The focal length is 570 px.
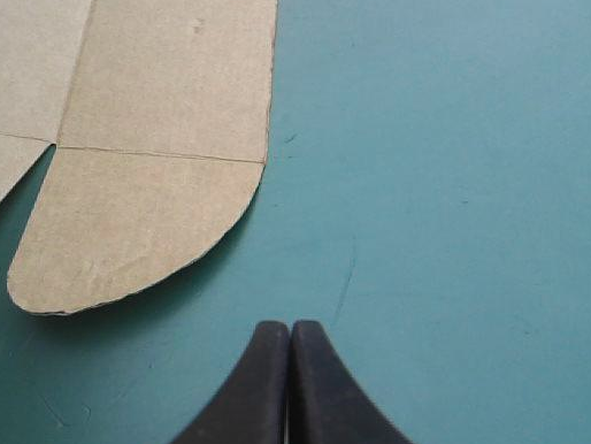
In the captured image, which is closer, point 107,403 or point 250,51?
point 107,403

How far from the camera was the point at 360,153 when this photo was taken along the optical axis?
10.09 inches

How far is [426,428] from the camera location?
0.201 meters

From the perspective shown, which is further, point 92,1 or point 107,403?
point 92,1

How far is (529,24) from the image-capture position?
1.002ft

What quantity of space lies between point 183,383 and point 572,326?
0.150 metres

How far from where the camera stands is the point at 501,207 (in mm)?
248

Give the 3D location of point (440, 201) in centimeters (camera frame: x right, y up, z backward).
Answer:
(6.3, 0.9, -24.7)

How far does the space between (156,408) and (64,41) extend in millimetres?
181

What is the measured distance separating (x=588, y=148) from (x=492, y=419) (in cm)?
13.8

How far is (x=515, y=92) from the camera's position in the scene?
0.922 ft

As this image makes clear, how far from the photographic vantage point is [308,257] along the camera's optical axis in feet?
0.753

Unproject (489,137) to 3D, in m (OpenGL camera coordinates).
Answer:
(0.090, 0.039, -0.266)

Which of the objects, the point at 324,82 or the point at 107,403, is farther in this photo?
the point at 324,82

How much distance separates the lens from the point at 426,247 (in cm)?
23.5

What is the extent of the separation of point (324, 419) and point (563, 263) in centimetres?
18.9

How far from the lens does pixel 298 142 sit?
257mm

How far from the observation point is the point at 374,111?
0.269 m

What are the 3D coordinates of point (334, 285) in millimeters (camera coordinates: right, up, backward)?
(15, -25, -224)

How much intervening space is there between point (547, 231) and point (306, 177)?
10.5cm

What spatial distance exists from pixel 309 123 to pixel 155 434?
0.146 metres
